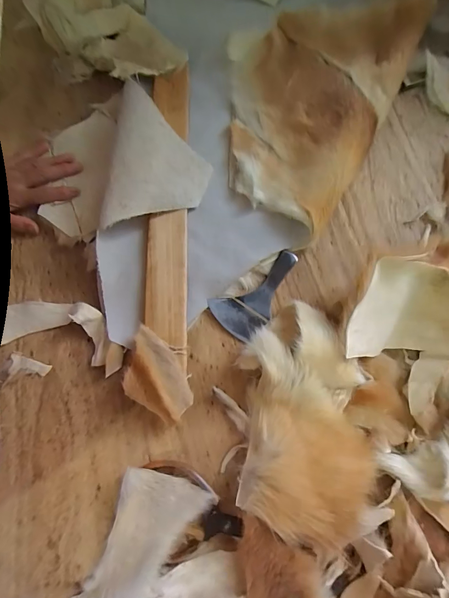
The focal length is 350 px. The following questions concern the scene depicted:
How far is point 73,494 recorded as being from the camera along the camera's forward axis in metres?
0.40

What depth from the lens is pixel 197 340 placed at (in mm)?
442

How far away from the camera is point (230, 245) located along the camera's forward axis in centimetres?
45.9

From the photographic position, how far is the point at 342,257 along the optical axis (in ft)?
1.51

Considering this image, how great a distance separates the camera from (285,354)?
0.40 meters

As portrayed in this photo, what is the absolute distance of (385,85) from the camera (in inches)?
19.83

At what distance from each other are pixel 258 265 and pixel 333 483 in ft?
0.85

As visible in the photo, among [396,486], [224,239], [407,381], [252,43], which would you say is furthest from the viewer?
[252,43]

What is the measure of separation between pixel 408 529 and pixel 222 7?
775 millimetres

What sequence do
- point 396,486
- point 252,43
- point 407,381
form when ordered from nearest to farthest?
point 396,486
point 407,381
point 252,43

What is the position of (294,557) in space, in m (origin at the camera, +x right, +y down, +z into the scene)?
(0.069, 0.254, 0.342)

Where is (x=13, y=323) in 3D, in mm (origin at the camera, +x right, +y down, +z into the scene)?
(-271, 32, 449)

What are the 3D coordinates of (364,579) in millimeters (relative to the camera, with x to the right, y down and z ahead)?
(141, 284, 353)

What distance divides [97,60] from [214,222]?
1.067ft

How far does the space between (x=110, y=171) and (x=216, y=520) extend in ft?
1.43

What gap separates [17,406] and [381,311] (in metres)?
0.45

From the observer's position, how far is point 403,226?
471 mm

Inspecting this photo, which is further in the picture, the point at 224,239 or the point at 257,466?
the point at 224,239

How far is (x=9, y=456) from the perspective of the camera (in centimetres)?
40.5

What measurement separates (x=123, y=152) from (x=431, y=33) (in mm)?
486

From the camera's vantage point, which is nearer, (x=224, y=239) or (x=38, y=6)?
(x=224, y=239)

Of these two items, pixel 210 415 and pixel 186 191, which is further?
pixel 186 191

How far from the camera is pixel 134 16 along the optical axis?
1.718 ft
